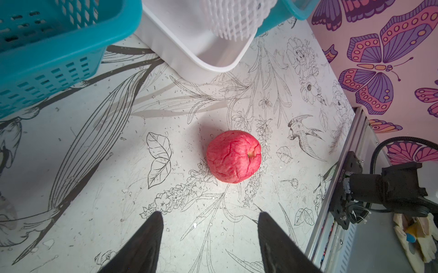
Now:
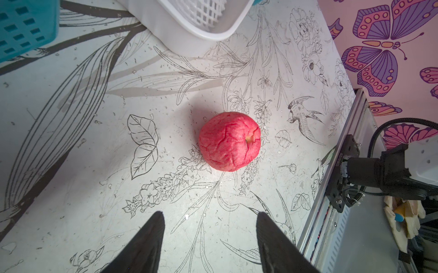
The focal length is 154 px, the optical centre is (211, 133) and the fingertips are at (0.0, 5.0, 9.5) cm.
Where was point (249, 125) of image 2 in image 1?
[251, 142]
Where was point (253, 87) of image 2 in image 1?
[255, 108]
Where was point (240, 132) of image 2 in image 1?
[243, 148]
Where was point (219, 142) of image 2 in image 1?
[224, 157]
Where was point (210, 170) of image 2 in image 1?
[216, 182]
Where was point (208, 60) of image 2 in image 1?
[215, 85]
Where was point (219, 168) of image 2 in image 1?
[225, 180]
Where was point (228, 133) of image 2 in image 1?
[232, 148]
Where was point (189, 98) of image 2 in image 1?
[198, 118]
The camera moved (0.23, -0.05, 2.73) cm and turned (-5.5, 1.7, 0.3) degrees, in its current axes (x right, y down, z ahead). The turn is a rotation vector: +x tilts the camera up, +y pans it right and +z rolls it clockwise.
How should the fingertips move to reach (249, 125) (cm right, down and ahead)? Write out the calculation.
In image 1: (251, 142)
Lens distortion: small
Corrected for the turn = (251, 142) rotated by (5.5, -1.7, -0.3) degrees = (246, 127)
Shift in x = 246 - 249 = -3 px, too small to triangulate
Depth by eye ~ 16.8 cm
Right of the camera = (x - centre x) * depth / focal length = (249 - 211) * 16.8 / 154 = 4.1 cm
Down from the camera = (y - centre y) * depth / focal length = (125 - 133) * 16.8 / 154 = -0.9 cm
From the fingertips = (right, down, depth) - fingertips = (4.1, -0.9, 16.8) - (0.0, 5.0, 9.5) = (4.1, -5.9, 7.3) cm
Between the fingers? no
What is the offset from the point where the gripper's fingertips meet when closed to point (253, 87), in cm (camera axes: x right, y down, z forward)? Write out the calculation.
In image 1: (255, 108)
Lens distortion: small
Corrected for the turn = (255, 108) rotated by (5.5, -1.7, -0.3) degrees = (251, 93)
Shift in y = 93 - 87 = 6 px, too small to triangulate
Depth by eye ~ 26.8 cm
Right of the camera ~ 7.3 cm
Down from the camera ~ -7.6 cm
From the fingertips = (right, down, depth) - fingertips = (7.3, -7.6, 26.8) - (0.0, 5.0, 9.5) = (7.3, -12.6, 17.3) cm
Between the fingers? no
